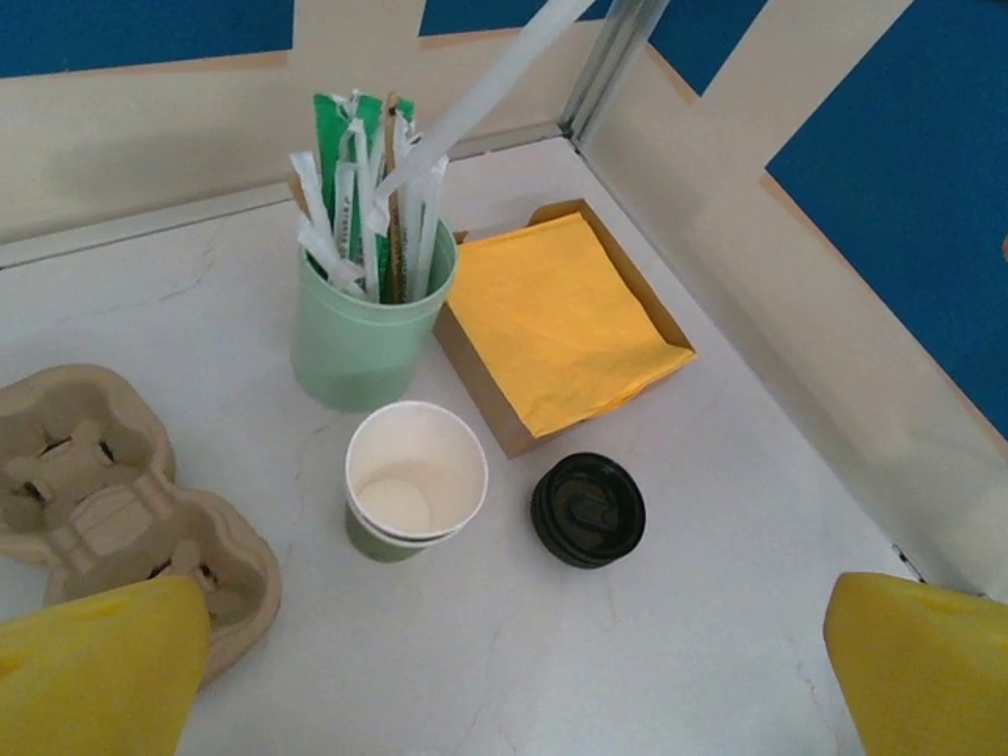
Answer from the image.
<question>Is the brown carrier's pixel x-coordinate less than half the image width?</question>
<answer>yes</answer>
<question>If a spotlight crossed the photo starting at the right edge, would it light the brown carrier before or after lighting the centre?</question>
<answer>after</answer>
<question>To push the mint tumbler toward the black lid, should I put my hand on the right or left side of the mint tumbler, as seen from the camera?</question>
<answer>left</answer>
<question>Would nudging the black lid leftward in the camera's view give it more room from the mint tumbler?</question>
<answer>no</answer>
